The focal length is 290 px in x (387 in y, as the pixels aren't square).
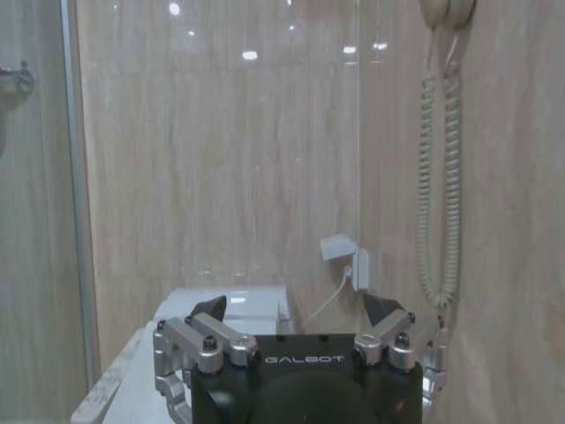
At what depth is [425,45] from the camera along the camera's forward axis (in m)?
0.521

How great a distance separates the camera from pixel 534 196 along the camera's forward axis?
0.276m

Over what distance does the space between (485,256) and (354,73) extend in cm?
79.0

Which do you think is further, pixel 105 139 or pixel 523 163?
pixel 105 139

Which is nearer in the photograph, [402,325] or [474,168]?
[402,325]

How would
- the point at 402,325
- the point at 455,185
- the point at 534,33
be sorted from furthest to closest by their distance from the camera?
the point at 455,185 > the point at 534,33 > the point at 402,325

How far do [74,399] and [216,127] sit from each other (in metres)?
0.950

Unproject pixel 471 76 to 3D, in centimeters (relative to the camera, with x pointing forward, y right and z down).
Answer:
(37.7, 24.7, -13.8)

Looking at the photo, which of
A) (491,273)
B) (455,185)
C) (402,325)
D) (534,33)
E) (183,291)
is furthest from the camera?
(183,291)

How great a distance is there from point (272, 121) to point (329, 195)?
0.949 ft

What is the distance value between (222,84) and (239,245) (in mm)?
448

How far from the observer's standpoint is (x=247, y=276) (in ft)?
3.551

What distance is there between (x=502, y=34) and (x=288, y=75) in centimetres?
78.2

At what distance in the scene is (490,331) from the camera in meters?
0.337

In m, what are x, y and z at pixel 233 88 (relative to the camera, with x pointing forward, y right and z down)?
(1.049, -0.189, -0.348)

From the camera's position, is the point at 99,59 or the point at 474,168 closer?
the point at 474,168

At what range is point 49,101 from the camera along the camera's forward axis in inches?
41.85

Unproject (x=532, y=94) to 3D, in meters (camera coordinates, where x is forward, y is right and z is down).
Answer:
(0.280, 0.243, -0.089)

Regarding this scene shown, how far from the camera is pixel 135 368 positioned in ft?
2.233

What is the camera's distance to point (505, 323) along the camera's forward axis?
0.313m

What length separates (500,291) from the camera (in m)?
0.321

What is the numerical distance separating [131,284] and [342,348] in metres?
1.168

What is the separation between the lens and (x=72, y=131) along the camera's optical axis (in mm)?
1056
